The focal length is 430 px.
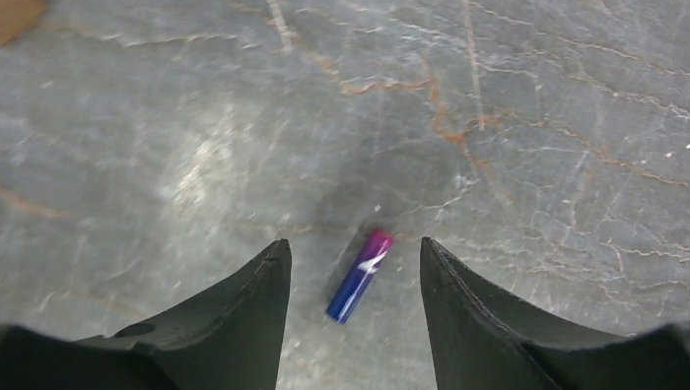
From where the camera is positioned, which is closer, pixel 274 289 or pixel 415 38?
pixel 274 289

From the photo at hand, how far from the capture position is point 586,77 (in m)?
0.186

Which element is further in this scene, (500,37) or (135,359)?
(500,37)

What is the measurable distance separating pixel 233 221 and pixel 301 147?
0.043 m

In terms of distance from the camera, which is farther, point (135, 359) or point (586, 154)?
point (586, 154)

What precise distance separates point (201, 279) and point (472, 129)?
0.441ft

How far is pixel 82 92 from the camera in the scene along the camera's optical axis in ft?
0.571

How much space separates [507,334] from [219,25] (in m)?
0.160

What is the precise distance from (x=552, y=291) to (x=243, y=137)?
0.157 metres

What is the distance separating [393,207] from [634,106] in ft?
0.393

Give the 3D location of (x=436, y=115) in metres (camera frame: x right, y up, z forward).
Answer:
(0.040, 0.034, 0.184)

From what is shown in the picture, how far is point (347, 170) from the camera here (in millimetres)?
184

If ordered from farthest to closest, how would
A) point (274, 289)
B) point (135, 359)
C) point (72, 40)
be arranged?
point (72, 40)
point (274, 289)
point (135, 359)

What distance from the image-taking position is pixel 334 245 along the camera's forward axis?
7.36 inches

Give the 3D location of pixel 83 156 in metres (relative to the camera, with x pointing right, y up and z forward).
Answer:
(-0.107, 0.016, 0.177)

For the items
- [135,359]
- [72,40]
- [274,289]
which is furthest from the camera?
[72,40]

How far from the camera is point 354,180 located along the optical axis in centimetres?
18.4

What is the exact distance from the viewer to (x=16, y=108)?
17.3cm

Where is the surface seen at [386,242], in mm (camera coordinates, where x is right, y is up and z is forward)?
(18, -21, 183)

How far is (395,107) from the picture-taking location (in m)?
0.182

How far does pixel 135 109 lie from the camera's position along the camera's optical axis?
0.176 m

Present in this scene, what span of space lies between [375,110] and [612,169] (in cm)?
11.4

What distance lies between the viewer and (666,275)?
0.652 feet
